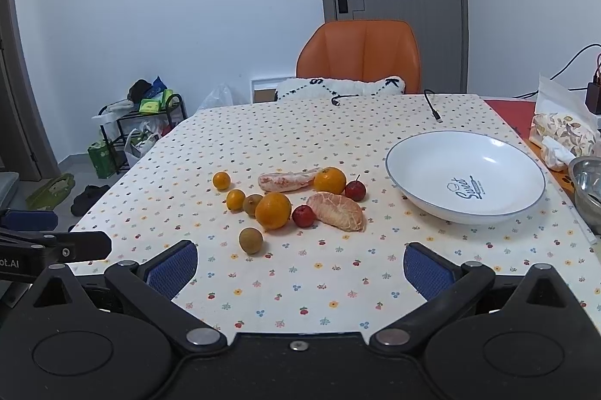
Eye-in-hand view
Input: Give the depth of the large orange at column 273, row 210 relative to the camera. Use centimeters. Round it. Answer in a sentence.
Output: The depth of the large orange at column 273, row 210 is 34 cm.
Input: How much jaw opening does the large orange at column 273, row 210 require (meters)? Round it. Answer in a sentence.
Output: For the large orange at column 273, row 210, the width is 0.04 m.
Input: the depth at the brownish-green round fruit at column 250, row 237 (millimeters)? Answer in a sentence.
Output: The camera sees the brownish-green round fruit at column 250, row 237 at a depth of 324 mm.
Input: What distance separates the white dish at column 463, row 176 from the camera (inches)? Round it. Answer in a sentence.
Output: The white dish at column 463, row 176 appears at a camera distance of 16 in.
